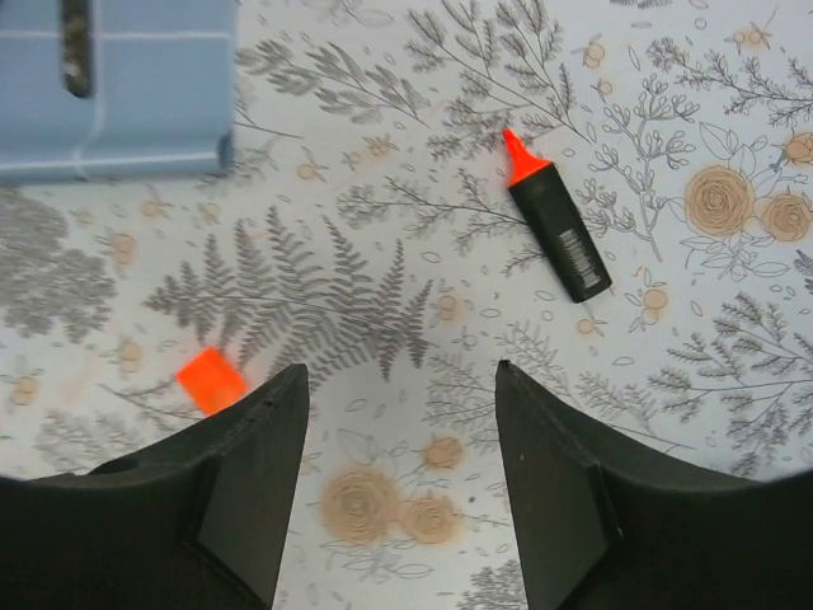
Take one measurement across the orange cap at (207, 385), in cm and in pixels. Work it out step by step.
Actual size ~ 2.7 cm
Endpoints: (193, 399), (230, 366)
Size in pixels = sqrt((230 - 193)**2 + (399 - 366)**2) = 50 px
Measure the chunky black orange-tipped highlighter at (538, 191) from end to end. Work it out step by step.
Actual size ~ 10.0 cm
Endpoints: (505, 129), (594, 295)
Size in pixels = sqrt((594 - 505)**2 + (295 - 129)**2) = 188 px
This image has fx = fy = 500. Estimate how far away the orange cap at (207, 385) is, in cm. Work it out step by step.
Distance from the camera = focal length * actual size / size in pixels = 500 * 2.7 / 50 = 27.0 cm
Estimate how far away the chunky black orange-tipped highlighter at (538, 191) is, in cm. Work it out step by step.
Distance from the camera = focal length * actual size / size in pixels = 500 * 10.0 / 188 = 26.6 cm
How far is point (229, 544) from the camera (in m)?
0.082
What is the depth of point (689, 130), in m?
0.276
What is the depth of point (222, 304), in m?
0.275
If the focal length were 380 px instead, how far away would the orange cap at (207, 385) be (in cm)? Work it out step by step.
Distance from the camera = focal length * actual size / size in pixels = 380 * 2.7 / 50 = 20.5 cm
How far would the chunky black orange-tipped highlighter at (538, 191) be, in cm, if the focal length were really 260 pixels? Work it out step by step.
Distance from the camera = focal length * actual size / size in pixels = 260 * 10.0 / 188 = 13.8 cm
